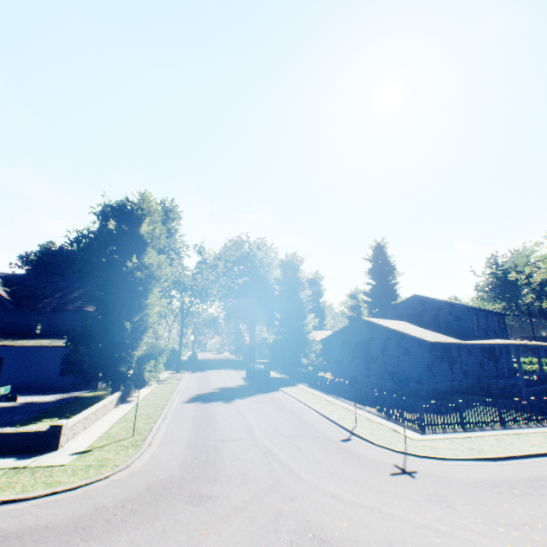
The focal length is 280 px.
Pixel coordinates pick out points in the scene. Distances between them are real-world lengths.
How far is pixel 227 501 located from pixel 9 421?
13.4 m

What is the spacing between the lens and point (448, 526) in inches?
245

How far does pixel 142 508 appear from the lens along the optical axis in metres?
6.67

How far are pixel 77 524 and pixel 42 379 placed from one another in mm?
22184

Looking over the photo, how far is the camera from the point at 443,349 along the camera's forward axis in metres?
25.0

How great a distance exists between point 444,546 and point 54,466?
10685 mm

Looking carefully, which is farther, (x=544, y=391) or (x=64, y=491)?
(x=544, y=391)

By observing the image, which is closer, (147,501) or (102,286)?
(147,501)

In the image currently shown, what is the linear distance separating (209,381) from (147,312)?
12.9m

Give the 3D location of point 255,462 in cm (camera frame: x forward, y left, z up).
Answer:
(938, 60, -642)

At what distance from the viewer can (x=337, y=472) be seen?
28.9 ft

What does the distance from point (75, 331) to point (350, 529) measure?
1977cm

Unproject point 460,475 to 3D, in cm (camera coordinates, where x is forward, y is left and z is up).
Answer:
(873, -588, -638)

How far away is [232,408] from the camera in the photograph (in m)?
17.4

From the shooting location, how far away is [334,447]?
433 inches

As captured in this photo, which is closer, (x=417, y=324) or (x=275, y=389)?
(x=275, y=389)

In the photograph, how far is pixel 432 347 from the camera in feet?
78.8

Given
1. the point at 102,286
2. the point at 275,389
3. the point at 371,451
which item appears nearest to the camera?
the point at 371,451

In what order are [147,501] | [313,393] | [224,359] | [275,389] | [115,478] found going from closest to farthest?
[147,501] < [115,478] < [313,393] < [275,389] < [224,359]

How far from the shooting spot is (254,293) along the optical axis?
60912mm

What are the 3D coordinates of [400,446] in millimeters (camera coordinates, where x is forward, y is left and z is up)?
(10985, -5025, -6864)

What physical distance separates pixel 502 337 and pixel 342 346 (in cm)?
2024

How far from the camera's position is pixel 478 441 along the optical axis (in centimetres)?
1168
